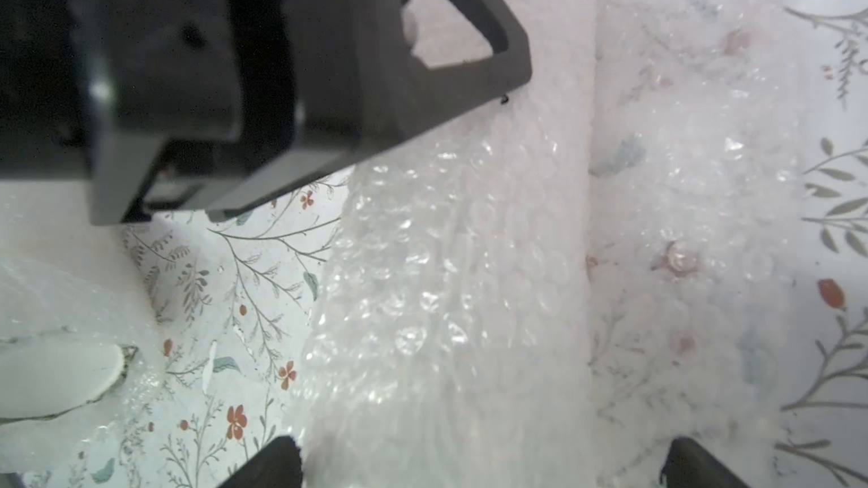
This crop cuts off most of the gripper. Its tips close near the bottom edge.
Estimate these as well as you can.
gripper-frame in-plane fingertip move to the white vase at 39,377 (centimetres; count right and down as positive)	-28.2, 8.8
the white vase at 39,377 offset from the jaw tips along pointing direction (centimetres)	11.4
